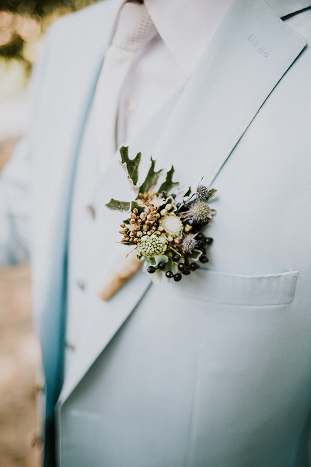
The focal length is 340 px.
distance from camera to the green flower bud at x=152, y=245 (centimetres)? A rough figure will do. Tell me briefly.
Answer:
The distance from the camera to the green flower bud at x=152, y=245 is 24 centimeters.
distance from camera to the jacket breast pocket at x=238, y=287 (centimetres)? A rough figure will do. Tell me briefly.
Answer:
The distance from the camera to the jacket breast pocket at x=238, y=287 is 26 centimeters.
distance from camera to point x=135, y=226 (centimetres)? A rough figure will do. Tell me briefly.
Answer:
The distance from the camera to point x=135, y=226 is 25 centimeters.
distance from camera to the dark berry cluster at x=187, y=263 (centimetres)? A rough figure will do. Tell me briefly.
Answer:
The distance from the camera to the dark berry cluster at x=187, y=263 is 25 centimeters.
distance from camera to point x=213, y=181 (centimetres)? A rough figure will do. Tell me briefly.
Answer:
The distance from the camera to point x=213, y=181 is 25 centimeters.
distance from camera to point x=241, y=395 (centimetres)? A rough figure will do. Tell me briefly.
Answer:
The distance from the camera to point x=241, y=395 is 30 centimeters.
